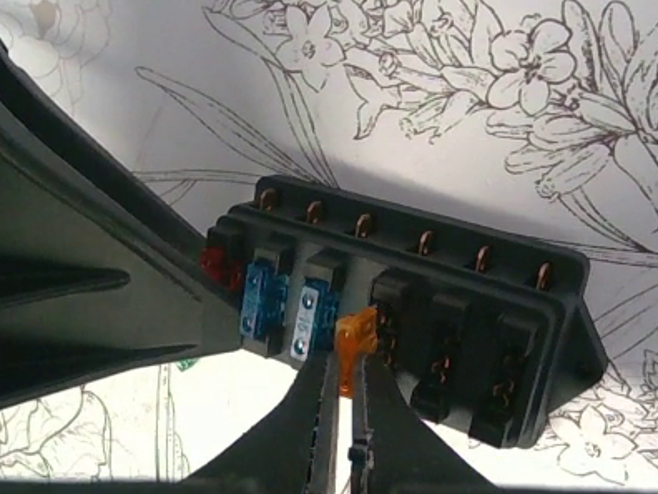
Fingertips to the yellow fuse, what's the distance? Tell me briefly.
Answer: Around 1.2 cm to the yellow fuse.
